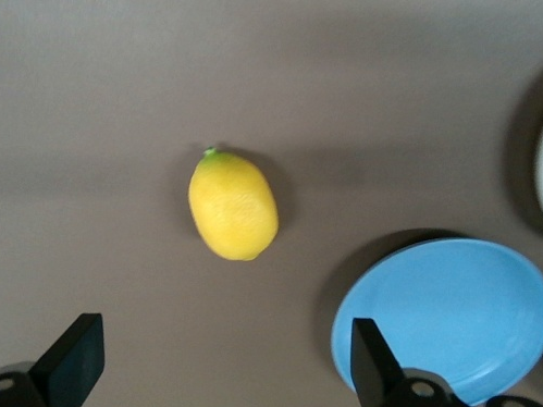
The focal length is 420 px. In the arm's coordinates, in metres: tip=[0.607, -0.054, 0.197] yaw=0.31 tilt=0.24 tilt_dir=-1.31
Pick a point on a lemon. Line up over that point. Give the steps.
Lemon: at (233, 206)
Where the gripper would land: (242, 197)
Gap right in the image ≈ -0.006 m
Gap up in the image ≈ -0.005 m
Image right, in the arm's axes = (cos(yaw), sin(yaw)) = (cos(0.31), sin(0.31)) = (0.952, 0.305)
Image up, in the arm's axes = (-sin(yaw), cos(yaw)) = (-0.305, 0.952)
Move = gap right * image right + gap up * image up = -0.006 * (0.952, 0.305) + (-0.005) * (-0.305, 0.952) = (-0.004, -0.007) m
Goal = tip + move = (0.607, -0.054) + (-0.004, -0.007) = (0.603, -0.061) m
Length of the move = sqrt((-0.004)^2 + (-0.007)^2) = 0.008 m
Lined up before moving (within 0.02 m)? 0.008 < 0.02, so yes
